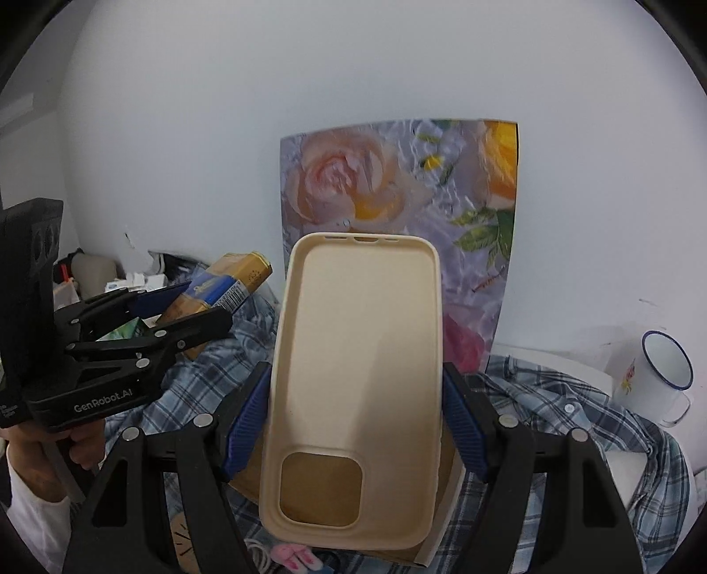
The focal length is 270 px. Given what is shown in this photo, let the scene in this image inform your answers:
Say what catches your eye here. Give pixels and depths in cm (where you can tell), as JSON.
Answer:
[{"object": "cream silicone phone case", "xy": [358, 367], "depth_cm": 11.0}, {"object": "white enamel mug", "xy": [659, 375]}]

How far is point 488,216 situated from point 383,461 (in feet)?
0.759

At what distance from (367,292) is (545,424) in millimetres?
236

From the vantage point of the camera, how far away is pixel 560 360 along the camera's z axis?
30.2cm

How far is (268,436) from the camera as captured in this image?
95mm

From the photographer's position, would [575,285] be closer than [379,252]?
No

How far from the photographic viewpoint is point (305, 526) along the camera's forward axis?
3.07 inches

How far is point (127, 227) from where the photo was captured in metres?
0.691

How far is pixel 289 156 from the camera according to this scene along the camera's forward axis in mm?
324

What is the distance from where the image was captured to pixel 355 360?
11.1 centimetres

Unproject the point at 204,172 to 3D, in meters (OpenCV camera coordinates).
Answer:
(-0.280, -0.230, 0.419)

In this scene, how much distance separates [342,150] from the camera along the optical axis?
285mm

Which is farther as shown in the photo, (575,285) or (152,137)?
(152,137)

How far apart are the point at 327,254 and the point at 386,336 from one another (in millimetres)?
50

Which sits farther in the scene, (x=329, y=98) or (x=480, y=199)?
(x=329, y=98)

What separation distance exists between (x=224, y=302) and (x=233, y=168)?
1.082 feet

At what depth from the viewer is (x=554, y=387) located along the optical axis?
23.3cm

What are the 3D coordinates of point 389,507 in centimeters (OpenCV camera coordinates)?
(1.4, 8.2, 8.1)
